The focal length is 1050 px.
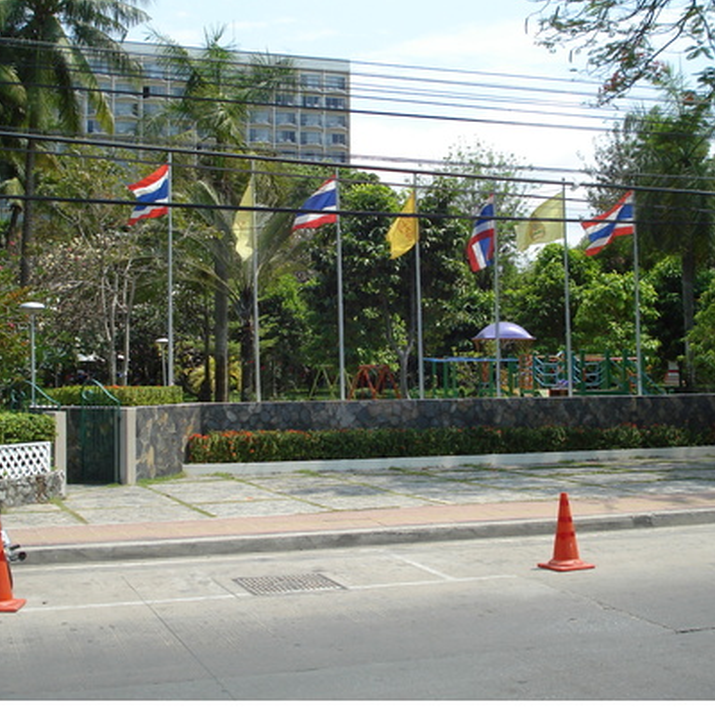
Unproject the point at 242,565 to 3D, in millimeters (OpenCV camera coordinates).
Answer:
(-1255, 2261, 11630)

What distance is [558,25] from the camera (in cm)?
2068

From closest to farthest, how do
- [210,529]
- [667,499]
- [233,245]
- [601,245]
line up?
[210,529], [667,499], [601,245], [233,245]

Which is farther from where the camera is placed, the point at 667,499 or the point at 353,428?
the point at 353,428

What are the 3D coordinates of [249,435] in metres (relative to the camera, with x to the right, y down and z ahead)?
(-2.15, 1.54, 21.10)

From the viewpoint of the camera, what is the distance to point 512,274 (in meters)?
55.5

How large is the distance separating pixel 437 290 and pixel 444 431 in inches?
577

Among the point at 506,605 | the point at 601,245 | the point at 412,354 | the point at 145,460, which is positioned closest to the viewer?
the point at 506,605

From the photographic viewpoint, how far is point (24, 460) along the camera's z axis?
1662 centimetres

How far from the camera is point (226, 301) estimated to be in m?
33.8

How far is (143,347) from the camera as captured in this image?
1856 inches

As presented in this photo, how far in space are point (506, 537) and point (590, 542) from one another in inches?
42.2

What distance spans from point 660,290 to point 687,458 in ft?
89.2

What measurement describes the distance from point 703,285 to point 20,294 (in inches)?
1366

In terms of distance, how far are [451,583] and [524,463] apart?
12.8 meters

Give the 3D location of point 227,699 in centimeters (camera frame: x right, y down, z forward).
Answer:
(-79, 208, 655)

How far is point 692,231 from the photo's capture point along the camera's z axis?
3959 centimetres

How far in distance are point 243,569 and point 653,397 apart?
16.2 meters

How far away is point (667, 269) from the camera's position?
49.0 m

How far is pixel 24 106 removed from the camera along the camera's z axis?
104ft

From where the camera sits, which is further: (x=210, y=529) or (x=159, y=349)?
(x=159, y=349)

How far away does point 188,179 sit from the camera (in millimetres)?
30821

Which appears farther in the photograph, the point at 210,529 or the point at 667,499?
the point at 667,499
